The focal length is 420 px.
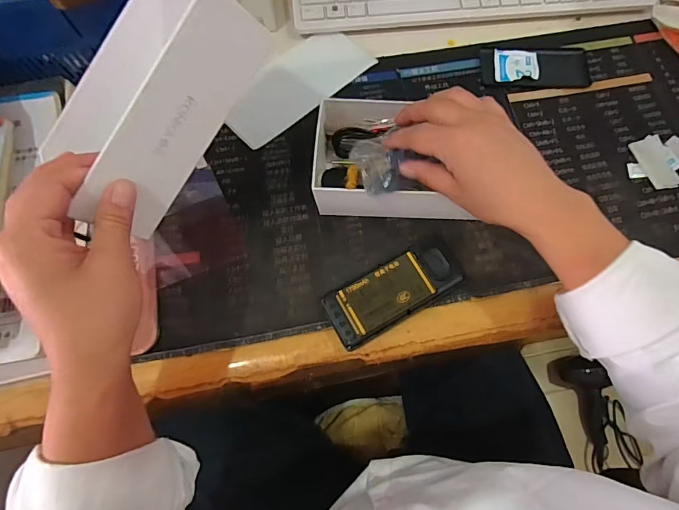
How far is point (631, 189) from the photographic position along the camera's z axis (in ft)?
1.282

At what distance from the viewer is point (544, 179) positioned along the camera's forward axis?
0.287 meters

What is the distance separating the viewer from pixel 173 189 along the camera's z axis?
1.056 ft

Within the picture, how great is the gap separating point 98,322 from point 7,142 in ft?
0.843

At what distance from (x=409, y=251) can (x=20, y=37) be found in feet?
1.346

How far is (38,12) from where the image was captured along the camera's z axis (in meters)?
0.418

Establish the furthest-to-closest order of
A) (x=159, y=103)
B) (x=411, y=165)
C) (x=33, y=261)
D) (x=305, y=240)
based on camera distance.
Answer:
(x=305, y=240), (x=411, y=165), (x=159, y=103), (x=33, y=261)

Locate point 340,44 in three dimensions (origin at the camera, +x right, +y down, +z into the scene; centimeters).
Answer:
(0.5, -23.7, 48.4)

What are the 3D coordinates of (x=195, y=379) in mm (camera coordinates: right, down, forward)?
(-118, 106, 382)

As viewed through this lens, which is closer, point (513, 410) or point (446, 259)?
point (446, 259)

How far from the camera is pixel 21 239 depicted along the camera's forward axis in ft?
0.838

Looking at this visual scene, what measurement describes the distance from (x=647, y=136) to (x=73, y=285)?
0.509m

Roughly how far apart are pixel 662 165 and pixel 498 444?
1.218ft

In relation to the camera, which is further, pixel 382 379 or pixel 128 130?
pixel 382 379

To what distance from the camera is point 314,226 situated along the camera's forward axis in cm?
41.5

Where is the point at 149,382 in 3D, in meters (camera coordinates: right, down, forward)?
(-0.154, 0.107, 0.382)

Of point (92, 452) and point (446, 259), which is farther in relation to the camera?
point (446, 259)

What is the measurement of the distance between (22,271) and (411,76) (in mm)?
390

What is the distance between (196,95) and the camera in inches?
11.50

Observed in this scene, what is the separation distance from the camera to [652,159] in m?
0.392

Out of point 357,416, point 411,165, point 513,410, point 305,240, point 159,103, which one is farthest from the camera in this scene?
point 357,416

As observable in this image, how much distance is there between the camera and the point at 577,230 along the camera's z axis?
282 mm

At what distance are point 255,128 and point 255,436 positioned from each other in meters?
0.393
